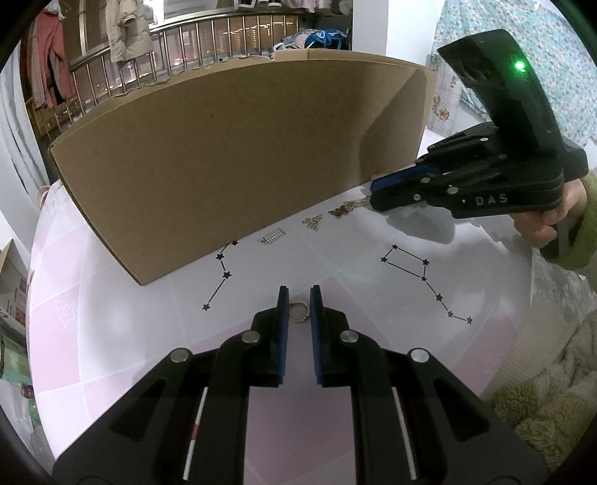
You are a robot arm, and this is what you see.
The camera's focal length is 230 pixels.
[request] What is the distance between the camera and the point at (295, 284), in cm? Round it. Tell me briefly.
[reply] It's about 14 centimeters away.
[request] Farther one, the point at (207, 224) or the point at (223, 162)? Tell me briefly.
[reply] The point at (207, 224) is more distant.
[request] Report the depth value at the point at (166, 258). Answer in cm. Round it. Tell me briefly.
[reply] Close to 13 centimeters.
